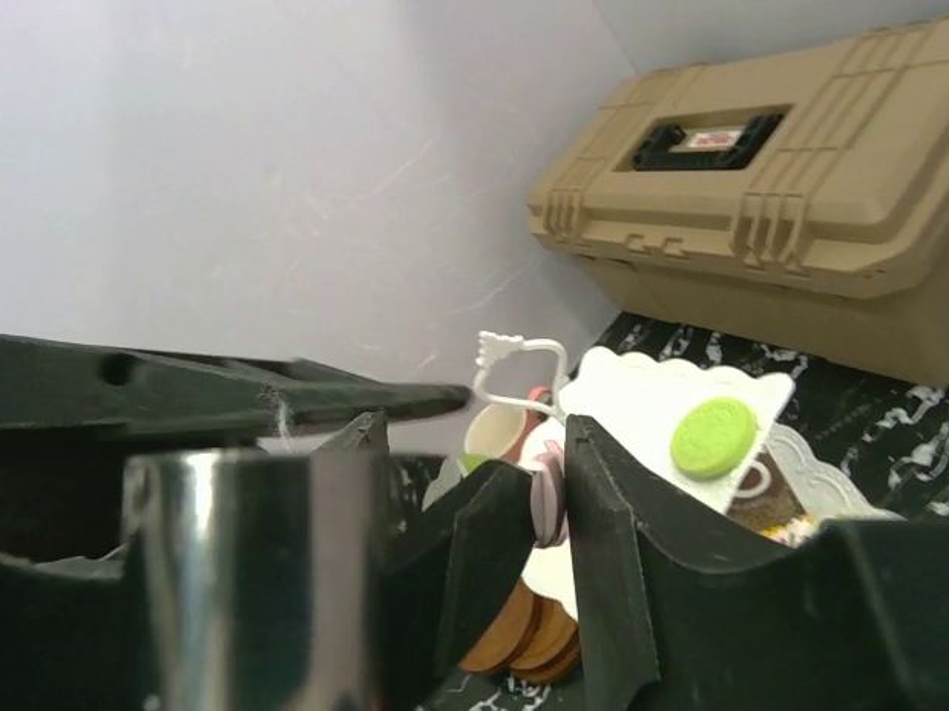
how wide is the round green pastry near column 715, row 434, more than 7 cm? No.
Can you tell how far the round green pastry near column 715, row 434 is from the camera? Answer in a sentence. Measured from the camera, the round green pastry near column 715, row 434 is 32.2 cm away.
